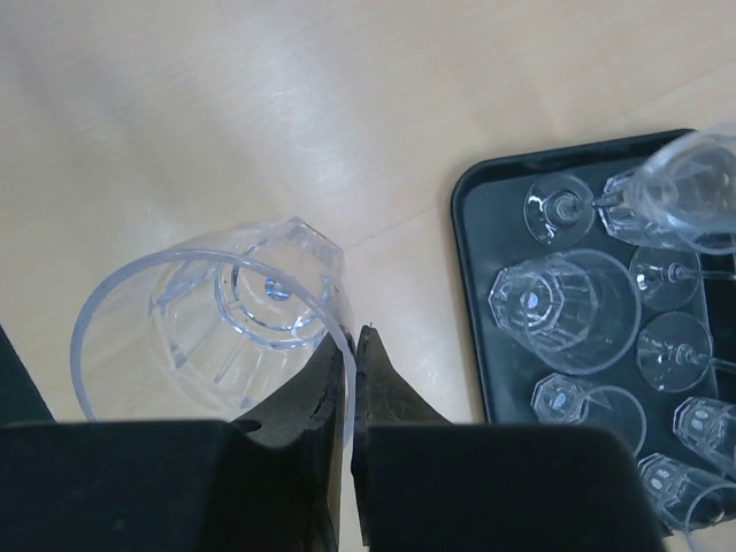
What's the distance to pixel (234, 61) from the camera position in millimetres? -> 356
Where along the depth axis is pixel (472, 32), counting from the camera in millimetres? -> 371
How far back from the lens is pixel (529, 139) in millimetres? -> 381
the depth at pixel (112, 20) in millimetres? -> 346
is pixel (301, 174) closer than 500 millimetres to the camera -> Yes
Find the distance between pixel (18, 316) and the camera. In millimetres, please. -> 350
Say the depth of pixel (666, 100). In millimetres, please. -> 390
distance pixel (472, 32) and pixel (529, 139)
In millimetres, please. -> 100
